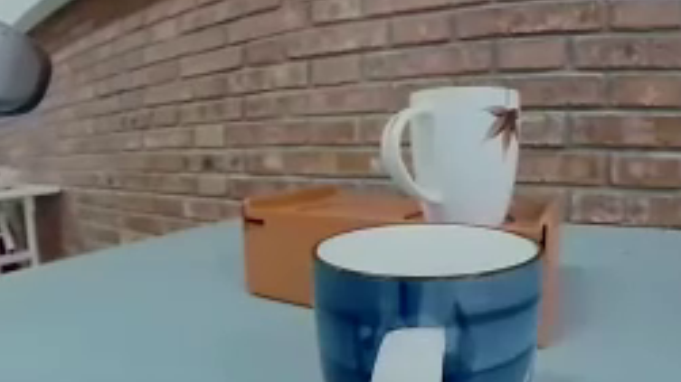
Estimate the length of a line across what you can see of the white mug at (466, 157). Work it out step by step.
True span ≈ 8.7 cm
Opposite edges: (381, 157), (516, 157)
Span in pixels = 516 − 381 = 135 px
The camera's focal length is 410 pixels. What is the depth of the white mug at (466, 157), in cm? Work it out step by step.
Depth = focal length × true span ÷ span in pixels = 410 × 8.7 ÷ 135 = 26.4 cm
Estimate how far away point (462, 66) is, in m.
0.648
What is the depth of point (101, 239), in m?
1.218
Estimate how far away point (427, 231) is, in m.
0.153
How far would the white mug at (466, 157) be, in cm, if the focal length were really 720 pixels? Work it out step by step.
Depth = focal length × true span ÷ span in pixels = 720 × 8.7 ÷ 135 = 46.4 cm
